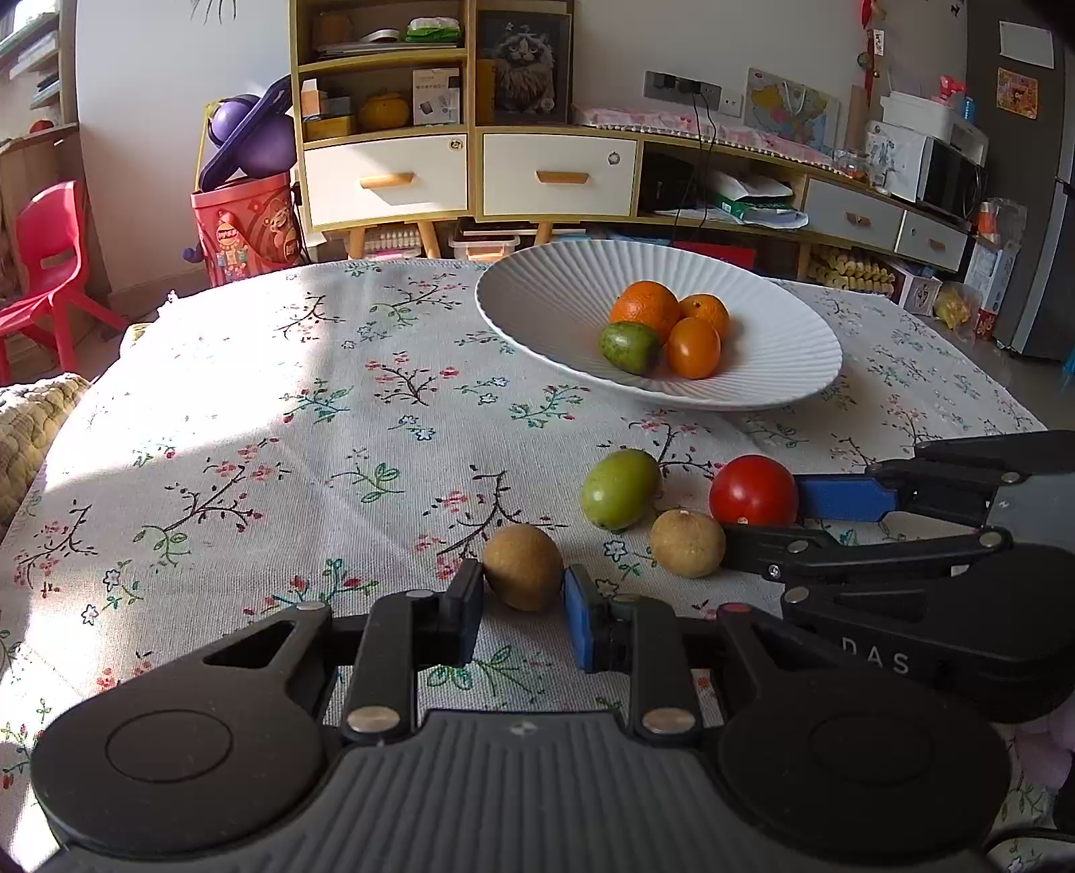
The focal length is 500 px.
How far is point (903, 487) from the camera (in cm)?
14.0
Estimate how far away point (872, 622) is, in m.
0.088
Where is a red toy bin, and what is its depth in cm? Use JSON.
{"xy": [248, 225], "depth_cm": 92.5}
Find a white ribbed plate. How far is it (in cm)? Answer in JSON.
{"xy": [546, 298], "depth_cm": 29.4}
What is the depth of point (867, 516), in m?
0.155
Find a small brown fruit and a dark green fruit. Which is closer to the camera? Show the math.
Small brown fruit: at (524, 565), depth ≈ 14.7 cm
Dark green fruit: at (629, 344), depth ≈ 24.5 cm
Compare the depths: 14.7 < 24.5
Closer to the camera: small brown fruit
